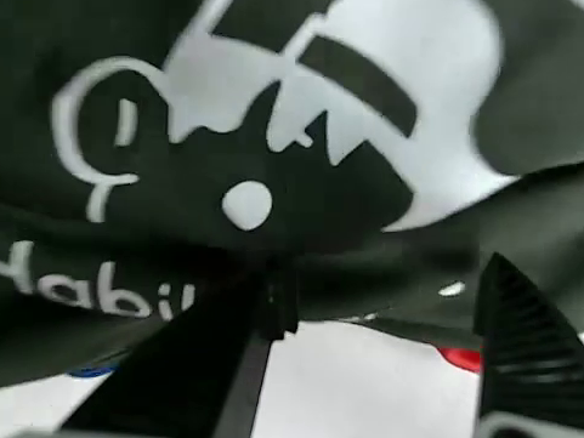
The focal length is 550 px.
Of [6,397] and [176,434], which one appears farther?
[6,397]

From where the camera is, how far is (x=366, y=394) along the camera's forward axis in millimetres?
201

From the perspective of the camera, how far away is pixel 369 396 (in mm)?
201

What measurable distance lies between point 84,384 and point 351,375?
102mm

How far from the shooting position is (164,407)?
0.10 metres

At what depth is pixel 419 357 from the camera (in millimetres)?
193

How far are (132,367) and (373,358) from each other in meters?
0.11

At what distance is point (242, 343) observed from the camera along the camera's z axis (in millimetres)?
115

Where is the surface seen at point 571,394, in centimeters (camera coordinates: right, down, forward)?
(4.8, 3.0, 9.6)

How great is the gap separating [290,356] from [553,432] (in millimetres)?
118

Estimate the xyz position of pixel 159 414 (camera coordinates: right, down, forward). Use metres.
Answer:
(-0.022, 0.033, 0.097)

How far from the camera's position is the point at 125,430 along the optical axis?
0.09 m

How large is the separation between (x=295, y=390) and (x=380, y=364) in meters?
0.03

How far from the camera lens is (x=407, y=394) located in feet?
0.65

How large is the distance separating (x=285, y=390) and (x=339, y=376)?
2.0 centimetres

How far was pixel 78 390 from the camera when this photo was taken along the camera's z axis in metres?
0.22

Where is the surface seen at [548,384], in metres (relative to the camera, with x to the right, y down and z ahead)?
(0.046, 0.029, 0.099)

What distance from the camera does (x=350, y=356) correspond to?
0.640 ft
